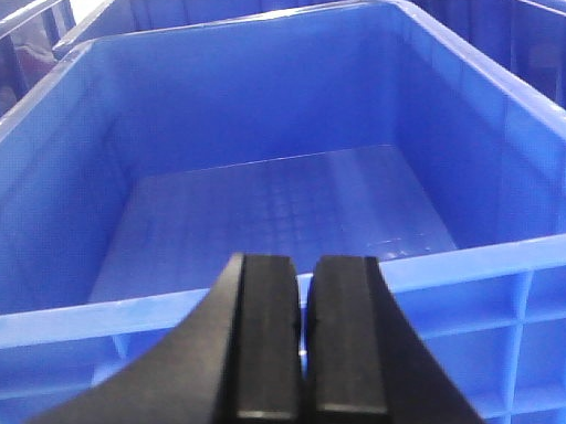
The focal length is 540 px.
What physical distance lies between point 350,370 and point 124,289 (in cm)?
38.5

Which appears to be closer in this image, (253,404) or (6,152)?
(253,404)

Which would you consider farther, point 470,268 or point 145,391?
point 470,268

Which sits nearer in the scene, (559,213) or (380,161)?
(559,213)

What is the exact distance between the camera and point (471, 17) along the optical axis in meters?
0.60

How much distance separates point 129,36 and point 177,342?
506 millimetres

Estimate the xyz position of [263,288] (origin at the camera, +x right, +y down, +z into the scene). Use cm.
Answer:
(-0.4, 1.6, 11.4)

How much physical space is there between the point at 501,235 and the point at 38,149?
31.7cm

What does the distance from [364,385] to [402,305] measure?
11.9 centimetres

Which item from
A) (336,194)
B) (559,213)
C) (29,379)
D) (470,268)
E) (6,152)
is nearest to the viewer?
(470,268)

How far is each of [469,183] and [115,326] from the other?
28.1cm

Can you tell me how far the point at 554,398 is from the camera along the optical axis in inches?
8.92

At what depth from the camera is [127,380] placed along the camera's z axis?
8.1cm

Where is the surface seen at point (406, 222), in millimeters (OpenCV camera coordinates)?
(107, 9, 473)

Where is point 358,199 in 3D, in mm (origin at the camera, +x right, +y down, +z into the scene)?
(72, -12, 517)

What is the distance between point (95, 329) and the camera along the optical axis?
0.609 feet

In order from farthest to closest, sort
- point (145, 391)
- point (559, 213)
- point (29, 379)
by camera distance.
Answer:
point (559, 213) > point (29, 379) > point (145, 391)

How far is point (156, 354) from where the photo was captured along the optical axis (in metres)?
0.09

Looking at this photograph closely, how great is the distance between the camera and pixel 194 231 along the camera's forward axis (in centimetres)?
50.8

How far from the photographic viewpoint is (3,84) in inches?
24.58

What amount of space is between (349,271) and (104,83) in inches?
18.87

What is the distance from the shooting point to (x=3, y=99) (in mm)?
617

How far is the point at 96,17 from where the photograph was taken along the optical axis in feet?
2.22
